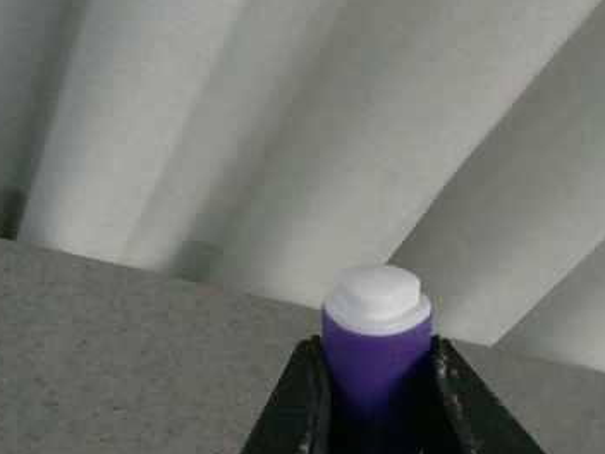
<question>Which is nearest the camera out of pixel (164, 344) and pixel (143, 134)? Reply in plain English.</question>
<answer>Closer: pixel (143, 134)</answer>
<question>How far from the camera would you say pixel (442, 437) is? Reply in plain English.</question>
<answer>3.2in or so.</answer>
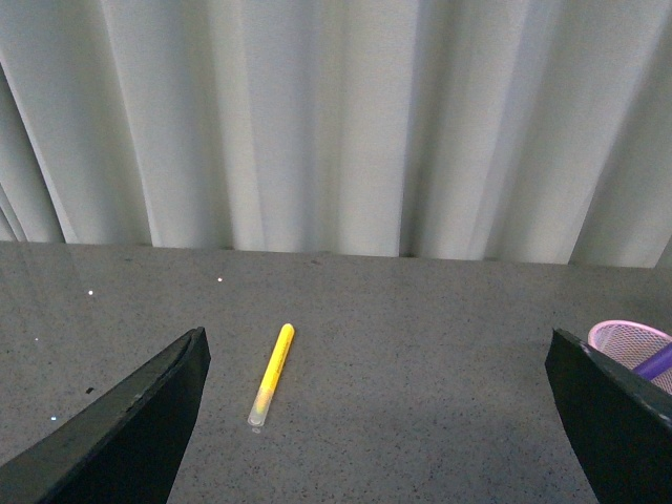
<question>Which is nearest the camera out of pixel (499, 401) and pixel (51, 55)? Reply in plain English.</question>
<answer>Closer: pixel (499, 401)</answer>
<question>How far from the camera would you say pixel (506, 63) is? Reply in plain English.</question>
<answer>19.8in or so.</answer>
